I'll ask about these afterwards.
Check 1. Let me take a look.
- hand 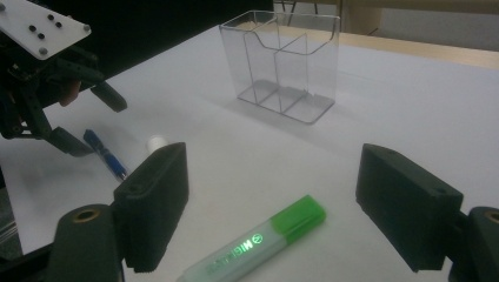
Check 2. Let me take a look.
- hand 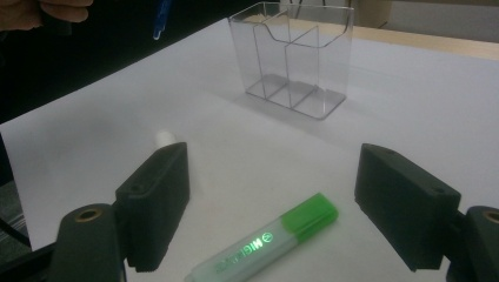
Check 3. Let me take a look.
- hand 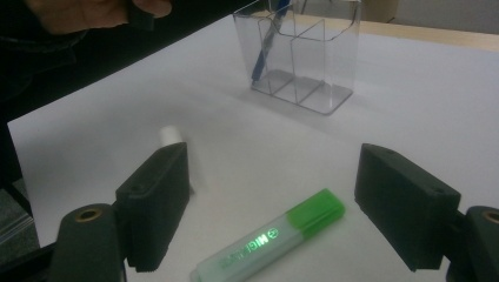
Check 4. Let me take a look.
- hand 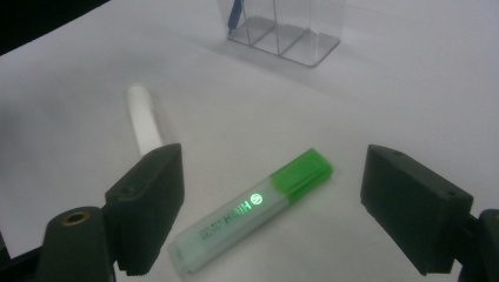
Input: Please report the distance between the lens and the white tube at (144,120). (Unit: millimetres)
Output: around 223 millimetres
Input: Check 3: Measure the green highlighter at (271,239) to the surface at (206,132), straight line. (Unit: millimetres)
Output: around 163 millimetres
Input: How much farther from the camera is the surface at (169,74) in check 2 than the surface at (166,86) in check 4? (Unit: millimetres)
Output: 169 millimetres
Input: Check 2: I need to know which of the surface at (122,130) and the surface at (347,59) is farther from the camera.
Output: the surface at (122,130)
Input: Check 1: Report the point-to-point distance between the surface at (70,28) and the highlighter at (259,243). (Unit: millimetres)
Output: around 262 millimetres
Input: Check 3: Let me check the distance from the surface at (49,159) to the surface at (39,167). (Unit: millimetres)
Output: around 15 millimetres
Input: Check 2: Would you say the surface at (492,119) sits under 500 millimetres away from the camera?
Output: yes
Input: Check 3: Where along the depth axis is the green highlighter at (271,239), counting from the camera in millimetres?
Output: around 180 millimetres
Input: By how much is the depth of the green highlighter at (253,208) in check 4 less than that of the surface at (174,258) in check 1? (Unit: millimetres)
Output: 39 millimetres
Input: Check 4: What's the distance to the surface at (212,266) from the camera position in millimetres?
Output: around 163 millimetres
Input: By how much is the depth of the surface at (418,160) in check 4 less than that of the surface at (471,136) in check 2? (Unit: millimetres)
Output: 53 millimetres
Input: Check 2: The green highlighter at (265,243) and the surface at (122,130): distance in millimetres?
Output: around 261 millimetres
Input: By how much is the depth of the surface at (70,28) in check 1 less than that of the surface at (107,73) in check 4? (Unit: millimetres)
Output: 73 millimetres
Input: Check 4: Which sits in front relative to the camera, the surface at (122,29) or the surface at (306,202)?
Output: the surface at (306,202)
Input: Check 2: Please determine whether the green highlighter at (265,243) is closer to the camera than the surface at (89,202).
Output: yes
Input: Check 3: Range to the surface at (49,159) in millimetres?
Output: around 328 millimetres
